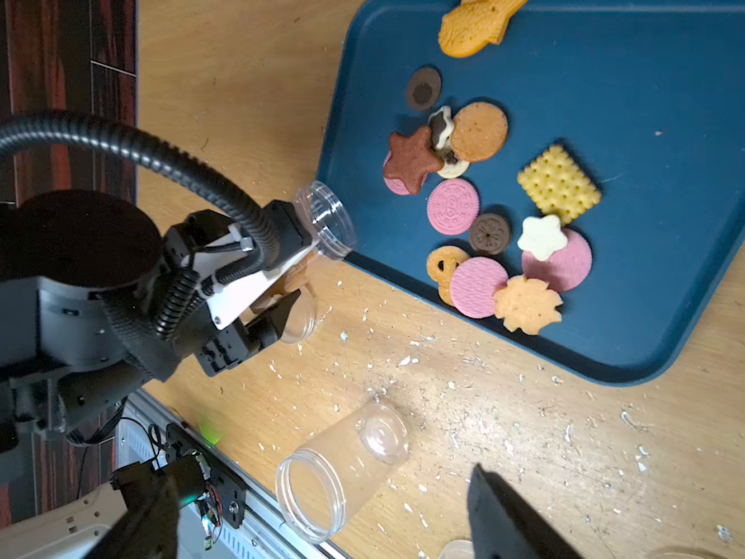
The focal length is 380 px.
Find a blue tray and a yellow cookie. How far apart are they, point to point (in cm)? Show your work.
Blue tray: at (705, 64), depth ~ 21.3 cm
Yellow cookie: at (552, 178), depth ~ 25.8 cm
Difference across the image ~ 7.7 cm
Depth difference = 25.8 - 21.3 = 4.5 cm
Distance = sqrt(difference across the image**2 + depth difference**2) = sqrt(7.7**2 + 4.5**2) = 8.9 cm
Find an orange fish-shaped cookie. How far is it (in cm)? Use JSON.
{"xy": [474, 24], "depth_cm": 27.1}
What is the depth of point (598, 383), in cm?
24.9
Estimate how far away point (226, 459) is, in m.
0.559
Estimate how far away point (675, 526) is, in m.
0.242
